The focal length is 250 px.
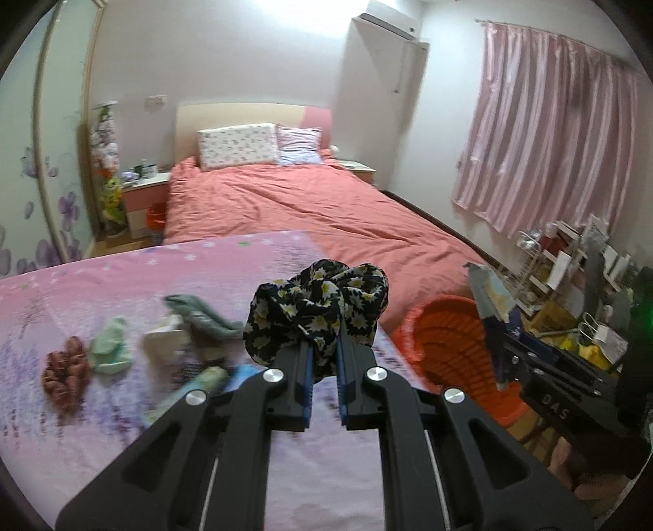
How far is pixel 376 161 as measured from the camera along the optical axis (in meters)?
2.872

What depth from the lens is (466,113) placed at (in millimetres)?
1984

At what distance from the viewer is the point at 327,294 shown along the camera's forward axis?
4.53 inches

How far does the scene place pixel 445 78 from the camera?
2.015 meters

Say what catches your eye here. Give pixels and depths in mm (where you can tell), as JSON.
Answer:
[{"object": "teal cloth", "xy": [204, 317], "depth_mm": 271}, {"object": "pale green scrunchie", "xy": [109, 347]}, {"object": "bed", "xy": [306, 212], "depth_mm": 1304}, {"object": "white box", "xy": [166, 339], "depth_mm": 217}, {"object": "red-brown scrunchie", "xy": [64, 369]}, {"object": "wrapper", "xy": [490, 293], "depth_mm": 173}]

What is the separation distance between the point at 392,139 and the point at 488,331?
315.5 cm

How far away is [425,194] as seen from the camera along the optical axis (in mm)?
2766

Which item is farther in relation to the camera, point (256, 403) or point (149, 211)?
point (149, 211)

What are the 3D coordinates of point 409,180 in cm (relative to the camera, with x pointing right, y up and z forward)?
(105.5, 108.8, 290.6)

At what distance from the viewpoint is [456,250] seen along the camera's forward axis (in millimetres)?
1172

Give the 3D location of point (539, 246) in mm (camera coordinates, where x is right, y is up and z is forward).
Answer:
(1626, 155, 1381)

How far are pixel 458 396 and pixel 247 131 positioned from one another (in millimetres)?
2184

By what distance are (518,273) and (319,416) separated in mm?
2441

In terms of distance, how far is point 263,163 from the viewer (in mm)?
1901

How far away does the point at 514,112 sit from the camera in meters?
1.487

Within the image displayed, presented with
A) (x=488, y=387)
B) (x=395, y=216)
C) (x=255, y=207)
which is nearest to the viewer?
(x=488, y=387)

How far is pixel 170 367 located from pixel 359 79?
287.4cm

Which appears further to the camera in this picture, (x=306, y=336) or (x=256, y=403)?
(x=306, y=336)
